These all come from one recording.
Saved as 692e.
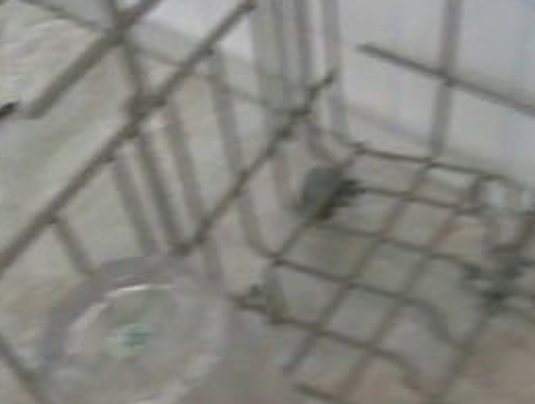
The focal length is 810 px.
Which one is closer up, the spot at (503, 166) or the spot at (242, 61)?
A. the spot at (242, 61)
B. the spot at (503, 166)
B
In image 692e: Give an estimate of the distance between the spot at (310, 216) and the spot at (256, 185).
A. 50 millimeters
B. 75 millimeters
B
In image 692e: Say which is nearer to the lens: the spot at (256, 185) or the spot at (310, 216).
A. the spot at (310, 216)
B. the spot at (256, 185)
A
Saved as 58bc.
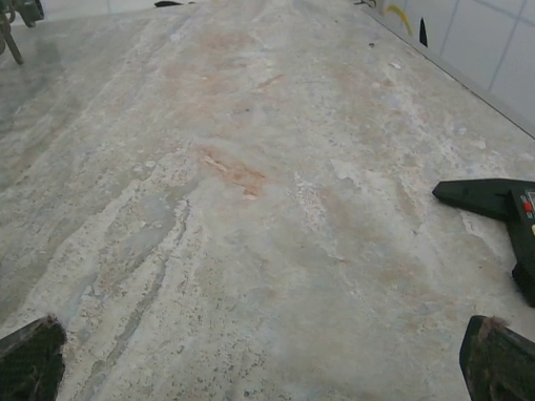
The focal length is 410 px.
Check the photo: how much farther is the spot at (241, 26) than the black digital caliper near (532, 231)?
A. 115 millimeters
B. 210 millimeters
B
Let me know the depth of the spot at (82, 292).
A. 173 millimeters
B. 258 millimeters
A
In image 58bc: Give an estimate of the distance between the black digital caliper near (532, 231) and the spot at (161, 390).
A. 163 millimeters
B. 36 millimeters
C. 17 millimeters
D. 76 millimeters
A
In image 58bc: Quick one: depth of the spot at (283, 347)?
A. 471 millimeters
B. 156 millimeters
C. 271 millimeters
B
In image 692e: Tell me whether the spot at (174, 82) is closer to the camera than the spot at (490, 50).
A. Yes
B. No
A
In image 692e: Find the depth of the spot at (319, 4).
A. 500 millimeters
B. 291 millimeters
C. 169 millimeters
A
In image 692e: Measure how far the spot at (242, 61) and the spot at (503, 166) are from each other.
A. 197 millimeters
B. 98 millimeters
A
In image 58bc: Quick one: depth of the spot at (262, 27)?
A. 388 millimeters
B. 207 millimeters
A
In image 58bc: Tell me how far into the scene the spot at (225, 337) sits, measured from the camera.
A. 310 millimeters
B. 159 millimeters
B
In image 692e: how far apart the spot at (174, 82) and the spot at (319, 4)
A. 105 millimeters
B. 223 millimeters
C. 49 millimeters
B
